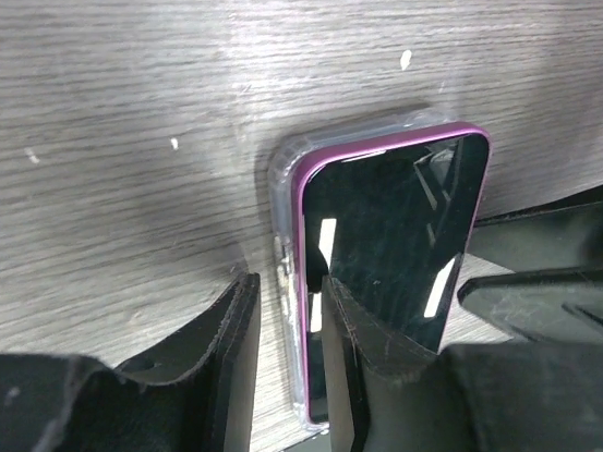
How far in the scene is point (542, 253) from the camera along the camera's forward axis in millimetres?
190

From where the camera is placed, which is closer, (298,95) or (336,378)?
(336,378)

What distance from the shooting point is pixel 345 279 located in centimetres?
15.4

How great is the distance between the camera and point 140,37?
102 millimetres

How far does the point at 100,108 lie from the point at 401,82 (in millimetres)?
95

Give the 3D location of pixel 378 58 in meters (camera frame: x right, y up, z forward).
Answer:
(0.025, 0.053, 0.137)

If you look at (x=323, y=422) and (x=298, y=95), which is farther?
(x=323, y=422)

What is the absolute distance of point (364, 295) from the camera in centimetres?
16.3

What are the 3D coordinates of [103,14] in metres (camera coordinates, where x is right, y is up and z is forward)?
(-0.045, 0.048, 0.096)

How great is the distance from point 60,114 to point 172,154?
2.9cm

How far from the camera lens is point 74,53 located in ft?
0.319

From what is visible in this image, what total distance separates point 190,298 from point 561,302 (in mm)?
132

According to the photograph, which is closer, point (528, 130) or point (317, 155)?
point (317, 155)

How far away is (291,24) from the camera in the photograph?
0.388 ft

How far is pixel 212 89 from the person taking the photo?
11.6 centimetres

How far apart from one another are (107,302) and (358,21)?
0.374ft

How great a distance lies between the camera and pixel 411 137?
13.4cm
